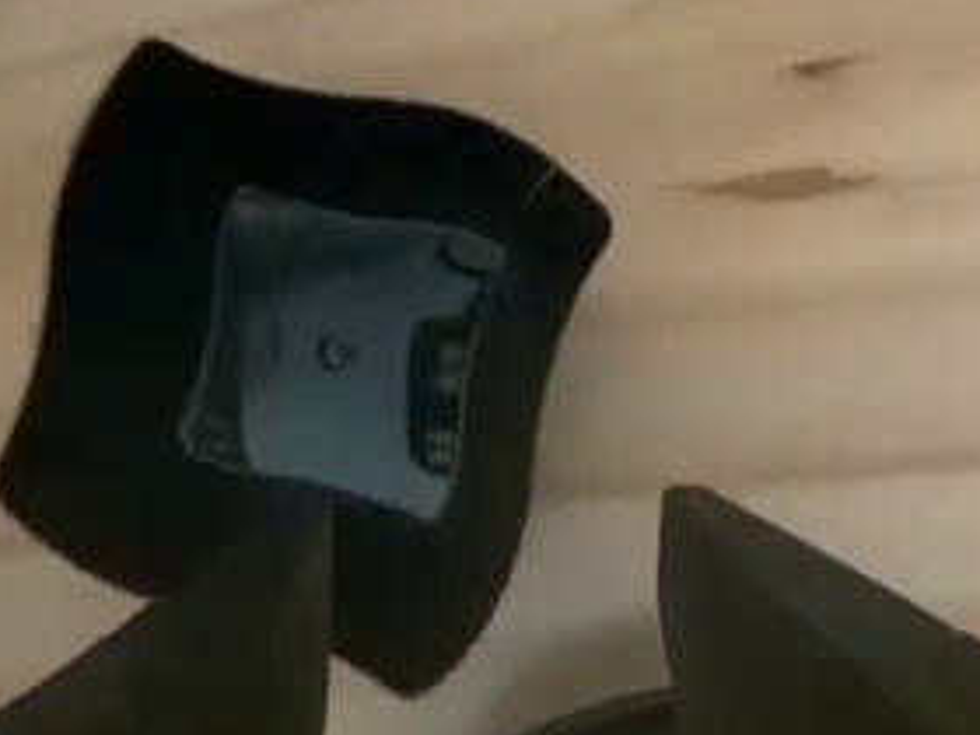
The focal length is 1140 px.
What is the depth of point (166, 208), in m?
0.201
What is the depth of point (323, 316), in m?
0.213
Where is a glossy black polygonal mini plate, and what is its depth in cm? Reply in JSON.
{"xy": [323, 250], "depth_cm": 21.2}
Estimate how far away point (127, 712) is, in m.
0.062
